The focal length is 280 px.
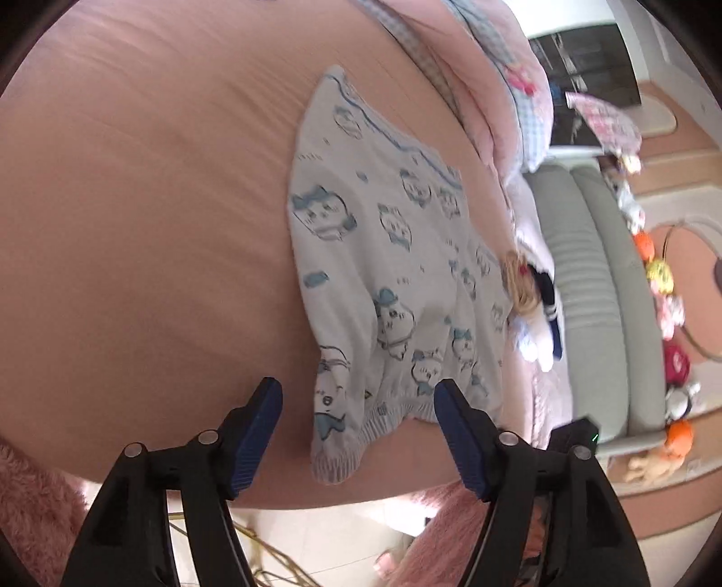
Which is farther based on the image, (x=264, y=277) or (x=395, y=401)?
(x=395, y=401)

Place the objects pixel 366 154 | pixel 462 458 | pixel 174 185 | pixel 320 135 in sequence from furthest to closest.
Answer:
pixel 366 154 > pixel 320 135 > pixel 174 185 > pixel 462 458

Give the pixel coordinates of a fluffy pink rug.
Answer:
(32, 519)

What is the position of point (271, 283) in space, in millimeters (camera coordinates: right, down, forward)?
(-45, -14, 141)

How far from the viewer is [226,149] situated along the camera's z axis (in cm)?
12.9

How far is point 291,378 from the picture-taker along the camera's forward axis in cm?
13.8

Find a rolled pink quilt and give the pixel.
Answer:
(497,68)

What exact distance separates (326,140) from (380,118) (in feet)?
0.407

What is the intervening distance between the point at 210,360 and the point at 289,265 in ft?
0.229

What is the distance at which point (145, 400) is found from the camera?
0.266 ft

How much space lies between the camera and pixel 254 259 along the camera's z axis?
13.6 centimetres

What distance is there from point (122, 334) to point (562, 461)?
16.2 centimetres

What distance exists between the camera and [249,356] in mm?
123

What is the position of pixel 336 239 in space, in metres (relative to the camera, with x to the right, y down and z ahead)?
(-0.013, -0.044, 0.168)

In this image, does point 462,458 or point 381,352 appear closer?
point 462,458

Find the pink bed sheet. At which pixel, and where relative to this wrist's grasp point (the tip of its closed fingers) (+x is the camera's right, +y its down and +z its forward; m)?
(158, 203), offset (-0.090, -0.084, -0.033)

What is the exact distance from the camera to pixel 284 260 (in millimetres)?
151

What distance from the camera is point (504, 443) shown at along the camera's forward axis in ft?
0.230

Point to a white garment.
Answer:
(384, 253)

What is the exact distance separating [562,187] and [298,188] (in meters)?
1.713

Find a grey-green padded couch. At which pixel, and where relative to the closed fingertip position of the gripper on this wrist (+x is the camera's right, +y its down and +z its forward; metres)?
[587,271], offset (1.085, -0.219, 0.848)

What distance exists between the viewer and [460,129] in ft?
2.081
